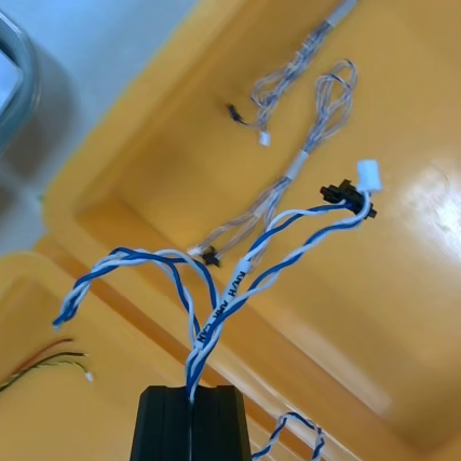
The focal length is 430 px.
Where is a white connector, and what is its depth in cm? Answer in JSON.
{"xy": [367, 173], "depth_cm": 26.7}
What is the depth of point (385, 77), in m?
0.257
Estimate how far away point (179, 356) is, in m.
0.236
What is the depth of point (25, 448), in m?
0.327
